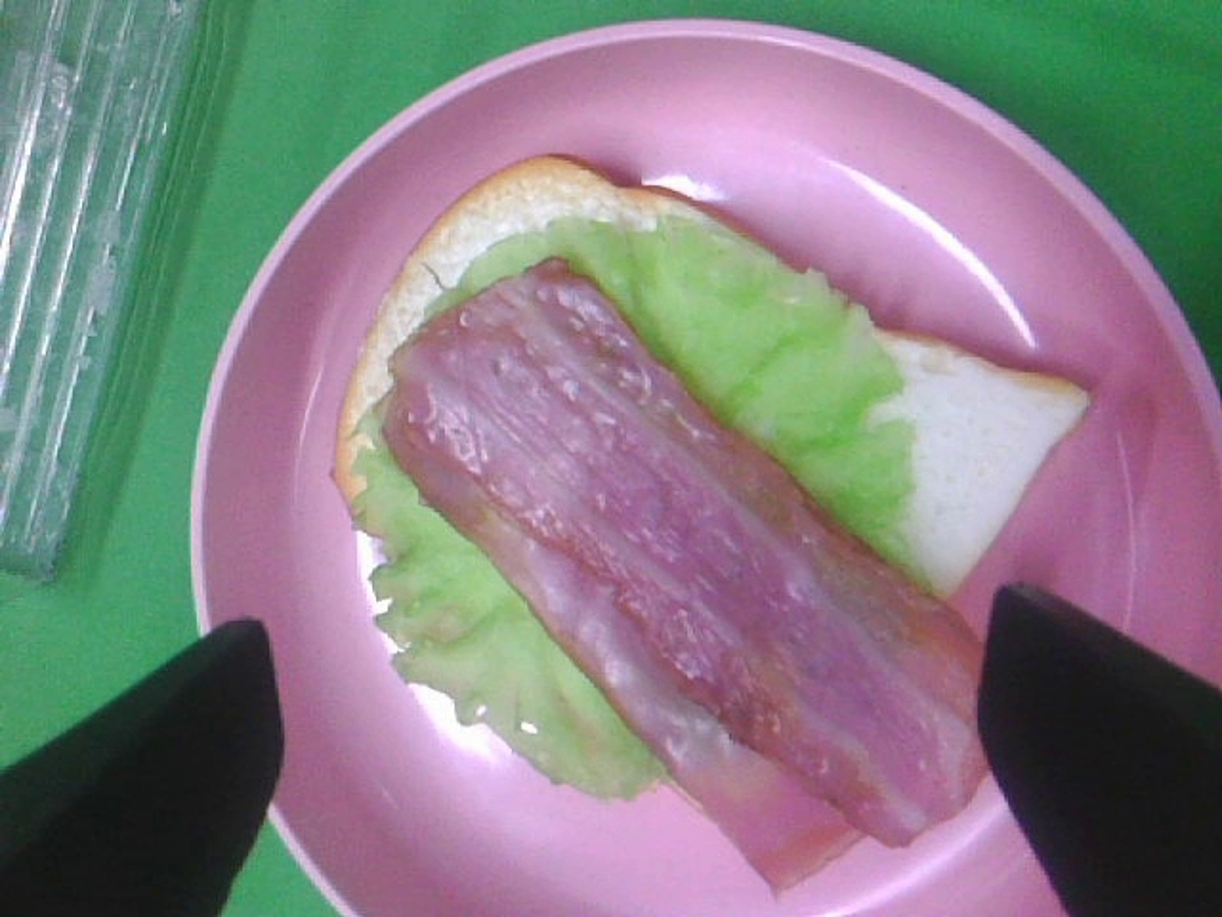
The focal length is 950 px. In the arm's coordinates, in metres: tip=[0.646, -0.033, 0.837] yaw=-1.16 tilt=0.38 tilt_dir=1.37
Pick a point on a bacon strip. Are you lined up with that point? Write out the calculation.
Bacon strip: at (642, 526)
Spot straight below the gripper: (712, 534)
Offset right in the picture ≈ -0.014 m
Offset up in the picture ≈ 0.002 m
Picture right, in the arm's axes = (cos(yaw), sin(yaw)) = (cos(-1.16), sin(-1.16)) = (0.399, -0.917)
Picture up, in the arm's axes = (-sin(yaw), cos(yaw)) = (0.917, 0.399)
Move = offset right * picture right + offset up * picture up = -0.014 * (0.399, -0.917) + 0.002 * (0.917, 0.399) = (-0.004, 0.014) m
Goal = tip + move = (0.646, -0.033) + (-0.004, 0.014) = (0.642, -0.019) m
Distance to move = sqrt((-0.004)^2 + 0.014^2) = 0.015 m
Lined up (within 0.02 m)? 0.015 < 0.02, so yes
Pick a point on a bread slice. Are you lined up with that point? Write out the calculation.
Bread slice: at (986, 421)
Spot straight below the gripper: (712, 534)
Offset right in the picture ≈ 0.049 m
Offset up in the picture ≈ 0.023 m
Picture right, in the arm's axes = (cos(yaw), sin(yaw)) = (cos(-1.16), sin(-1.16)) = (0.399, -0.917)
Picture up, in the arm's axes = (-sin(yaw), cos(yaw)) = (0.917, 0.399)
Move = offset right * picture right + offset up * picture up = 0.049 * (0.399, -0.917) + 0.023 * (0.917, 0.399) = (0.041, -0.036) m
Goal = tip + move = (0.646, -0.033) + (0.041, -0.036) = (0.687, -0.069) m
Distance to move = sqrt(0.041^2 + (-0.036)^2) = 0.055 m
Lined up (within 0.02 m)? 0.055 >= 0.02, so no
